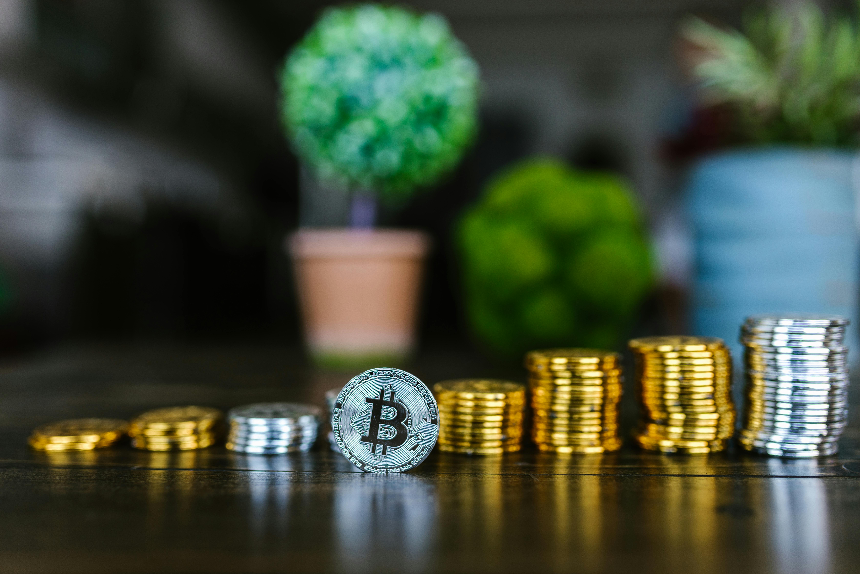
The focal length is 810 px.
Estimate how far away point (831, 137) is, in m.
0.473
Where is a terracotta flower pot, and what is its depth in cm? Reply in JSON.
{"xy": [359, 293], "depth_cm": 49.3}
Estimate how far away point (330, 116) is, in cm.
46.5
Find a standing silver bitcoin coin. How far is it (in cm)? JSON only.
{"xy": [385, 421], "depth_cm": 29.6}
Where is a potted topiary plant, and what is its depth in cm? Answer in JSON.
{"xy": [371, 154], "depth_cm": 47.1}
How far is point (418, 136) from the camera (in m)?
0.471
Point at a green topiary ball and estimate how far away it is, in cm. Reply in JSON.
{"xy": [554, 259], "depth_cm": 46.9}
